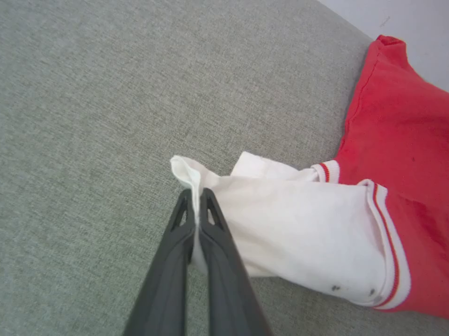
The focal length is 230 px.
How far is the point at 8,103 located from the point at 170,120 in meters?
0.091

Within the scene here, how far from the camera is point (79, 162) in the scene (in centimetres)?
11.8

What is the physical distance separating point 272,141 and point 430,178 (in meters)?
0.139

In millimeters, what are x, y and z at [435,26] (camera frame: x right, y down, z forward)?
(387, -259, 421)

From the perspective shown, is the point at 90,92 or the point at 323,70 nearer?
the point at 90,92

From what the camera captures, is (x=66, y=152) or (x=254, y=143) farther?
(x=254, y=143)

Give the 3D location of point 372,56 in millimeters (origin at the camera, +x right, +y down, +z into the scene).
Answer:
(148, -113, 237)

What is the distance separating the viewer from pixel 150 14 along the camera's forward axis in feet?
0.542

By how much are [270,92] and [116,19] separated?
124 mm

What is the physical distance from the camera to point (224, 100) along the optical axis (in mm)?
158

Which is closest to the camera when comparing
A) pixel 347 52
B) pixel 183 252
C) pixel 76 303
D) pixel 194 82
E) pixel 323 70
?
pixel 183 252

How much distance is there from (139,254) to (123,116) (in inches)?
3.09

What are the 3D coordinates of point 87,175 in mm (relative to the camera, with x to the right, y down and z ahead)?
(-73, 4, 118)

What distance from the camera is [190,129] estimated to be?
143mm

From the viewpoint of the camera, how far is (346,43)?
0.865 feet

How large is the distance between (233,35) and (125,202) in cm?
15.7

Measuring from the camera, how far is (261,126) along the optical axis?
161mm

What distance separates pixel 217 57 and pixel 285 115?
0.066 metres

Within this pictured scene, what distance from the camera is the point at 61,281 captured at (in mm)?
103

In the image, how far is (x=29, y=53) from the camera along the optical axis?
0.125 metres

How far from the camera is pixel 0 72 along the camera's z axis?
0.117 m

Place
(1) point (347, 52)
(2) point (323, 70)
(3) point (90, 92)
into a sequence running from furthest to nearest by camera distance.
1. (1) point (347, 52)
2. (2) point (323, 70)
3. (3) point (90, 92)
